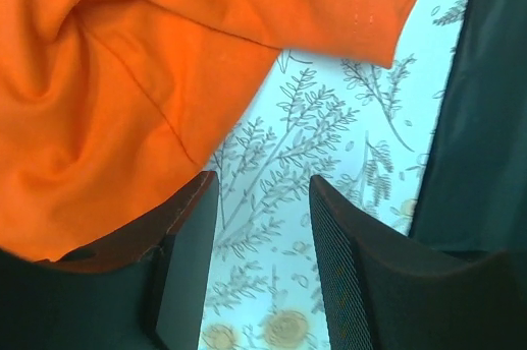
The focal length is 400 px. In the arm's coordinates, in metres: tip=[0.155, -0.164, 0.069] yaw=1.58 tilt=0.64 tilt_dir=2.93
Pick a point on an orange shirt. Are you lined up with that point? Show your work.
Orange shirt: at (121, 17)
Spot straight below the gripper: (244, 142)
Error right in the picture: about -0.052 m
Error up in the picture: about 0.059 m
Picture right, in the arm's axes = (cos(yaw), sin(yaw)) = (cos(1.58), sin(1.58)) = (-0.009, 1.000)
Picture up, in the arm's axes = (-sin(yaw), cos(yaw)) = (-1.000, -0.009)
Move = error right * picture right + error up * picture up = -0.052 * (-0.009, 1.000) + 0.059 * (-1.000, -0.009) = (-0.059, -0.053) m
Target = tip + move = (0.155, -0.164) + (-0.059, -0.053) = (0.096, -0.217) m
Length of the move = sqrt((-0.059)^2 + (-0.053)^2) = 0.079 m
Lined up (within 0.02 m)? 0.079 >= 0.02, so no
